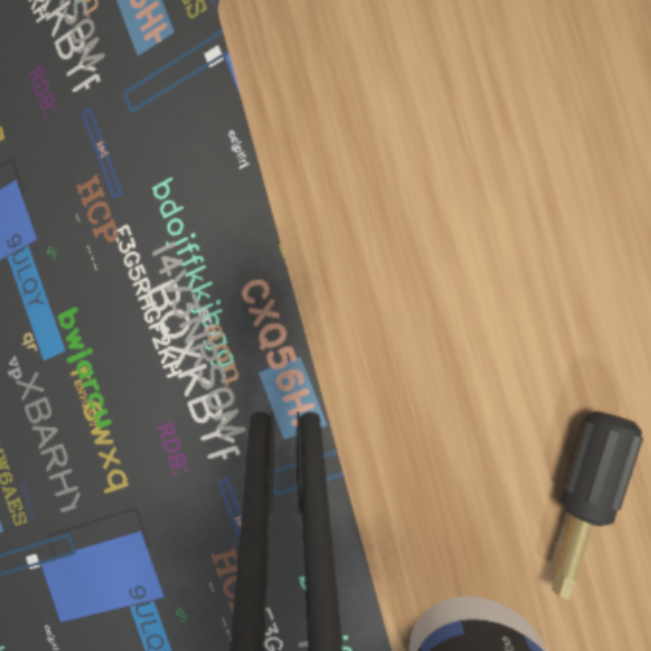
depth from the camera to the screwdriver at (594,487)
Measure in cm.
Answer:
17.4 cm.
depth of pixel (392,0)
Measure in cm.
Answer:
19.8 cm.
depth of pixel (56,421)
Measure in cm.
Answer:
22.8 cm.
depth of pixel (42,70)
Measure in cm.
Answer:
22.4 cm.
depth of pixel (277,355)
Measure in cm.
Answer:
21.0 cm.
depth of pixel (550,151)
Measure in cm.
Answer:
19.1 cm.
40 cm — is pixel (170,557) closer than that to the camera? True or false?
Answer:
True.
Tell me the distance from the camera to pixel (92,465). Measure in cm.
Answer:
22.6 cm.
